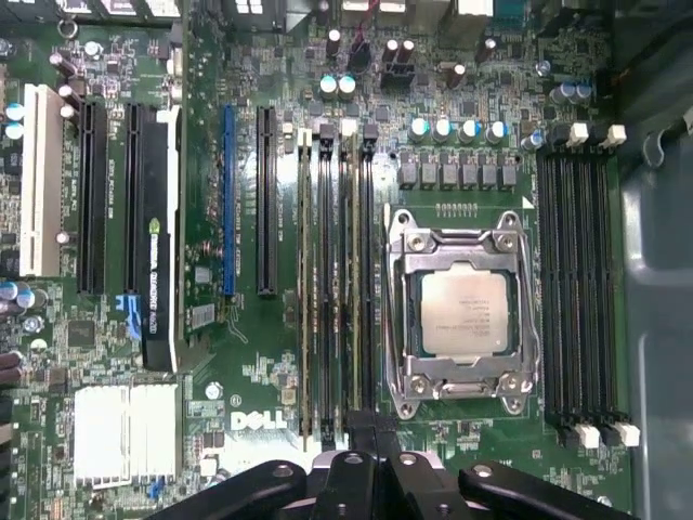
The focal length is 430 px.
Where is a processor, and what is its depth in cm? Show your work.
Position in the image: (466, 313)
Opposite edges: (464, 263), (464, 358)
Apparent span = 358 − 263 = 95 px
Actual span ≈ 4.6 cm
Distance = focal length × actual span ÷ apparent span = 430 × 4.6 ÷ 95 = 20.8 cm
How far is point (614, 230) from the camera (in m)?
0.23
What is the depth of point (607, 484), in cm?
21.8
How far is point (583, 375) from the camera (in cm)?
21.8
